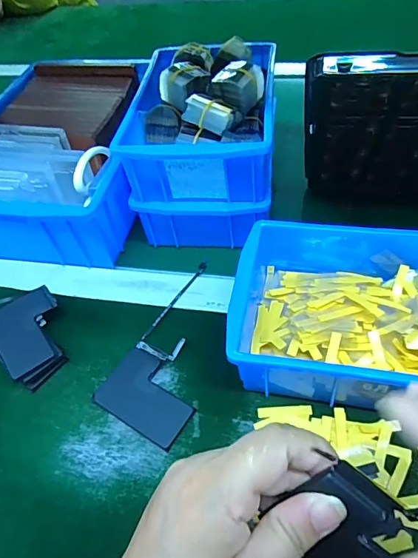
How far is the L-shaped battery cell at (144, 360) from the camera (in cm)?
36.0
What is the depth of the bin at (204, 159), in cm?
41.9
